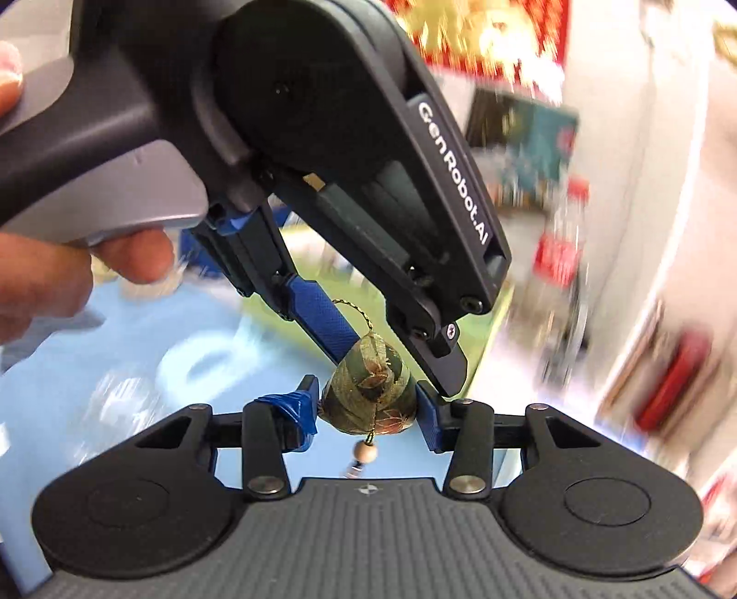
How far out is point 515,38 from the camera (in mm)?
395

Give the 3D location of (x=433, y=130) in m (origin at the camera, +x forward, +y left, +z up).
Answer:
(0.073, -0.015, 0.040)

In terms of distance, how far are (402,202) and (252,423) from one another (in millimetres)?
70

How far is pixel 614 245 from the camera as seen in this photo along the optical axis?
1.460 ft

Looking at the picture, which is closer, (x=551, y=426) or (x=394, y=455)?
(x=551, y=426)

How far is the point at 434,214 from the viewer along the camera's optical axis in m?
0.08

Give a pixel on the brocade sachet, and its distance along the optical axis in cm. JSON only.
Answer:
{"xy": [370, 396], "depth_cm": 11.8}

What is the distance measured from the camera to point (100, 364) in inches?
10.98

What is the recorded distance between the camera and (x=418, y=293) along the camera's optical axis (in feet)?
0.35

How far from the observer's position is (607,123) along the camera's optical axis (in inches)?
15.11

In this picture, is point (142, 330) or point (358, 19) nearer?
point (358, 19)

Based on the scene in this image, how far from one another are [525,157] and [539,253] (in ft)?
0.59

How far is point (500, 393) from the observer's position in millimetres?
369

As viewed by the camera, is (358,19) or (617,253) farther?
(617,253)

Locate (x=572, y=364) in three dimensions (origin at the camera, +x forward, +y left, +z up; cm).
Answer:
(32.2, -22.0, -6.9)

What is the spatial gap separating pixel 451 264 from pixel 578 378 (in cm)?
45.2

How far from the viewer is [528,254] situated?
0.51 m

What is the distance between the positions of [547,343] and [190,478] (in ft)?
1.48
